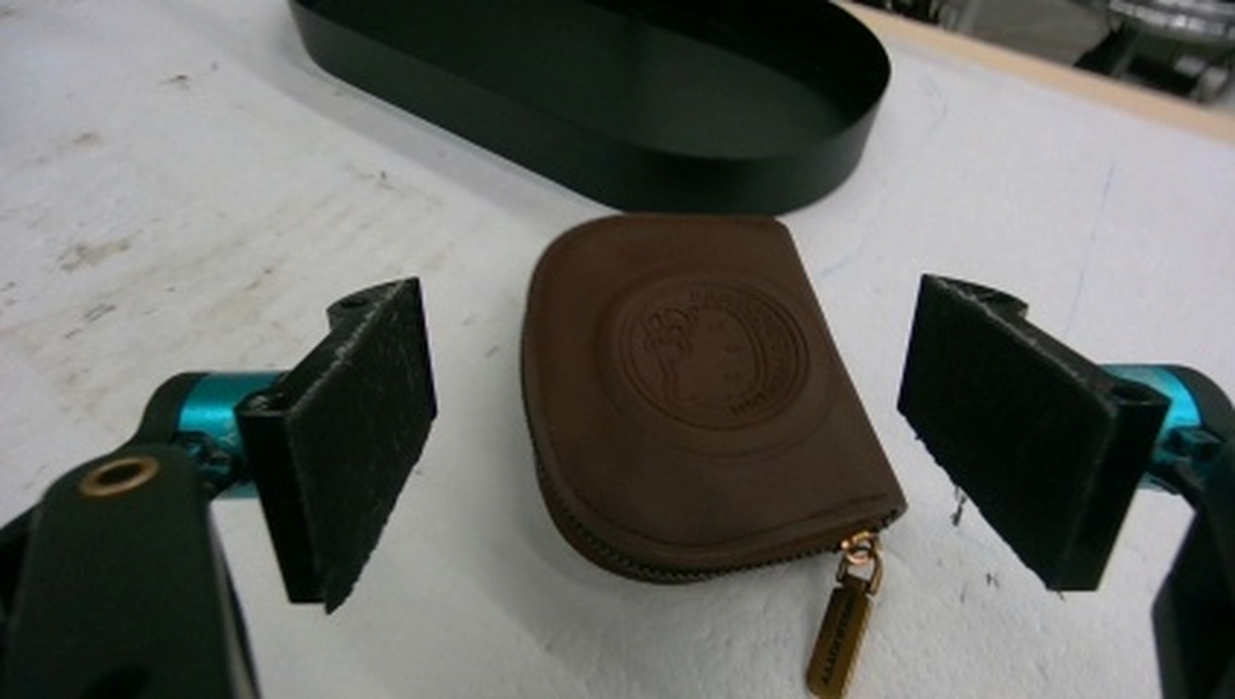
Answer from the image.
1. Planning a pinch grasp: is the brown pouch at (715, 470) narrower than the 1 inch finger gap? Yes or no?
No.
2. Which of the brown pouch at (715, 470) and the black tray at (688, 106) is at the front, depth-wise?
The brown pouch is nearer the lens.
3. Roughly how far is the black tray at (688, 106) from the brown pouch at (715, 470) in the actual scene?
~19.6 centimeters
